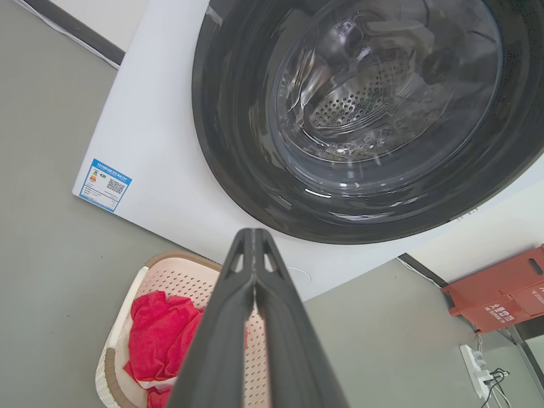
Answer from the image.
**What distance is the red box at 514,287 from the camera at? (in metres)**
1.293 m

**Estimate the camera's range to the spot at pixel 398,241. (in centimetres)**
57.0 cm

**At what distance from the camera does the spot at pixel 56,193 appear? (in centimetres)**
50.8 cm

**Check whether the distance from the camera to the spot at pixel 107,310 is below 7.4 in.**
Nope

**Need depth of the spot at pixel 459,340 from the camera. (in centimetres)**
132.3 cm

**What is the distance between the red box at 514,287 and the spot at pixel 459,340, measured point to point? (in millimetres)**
350 mm

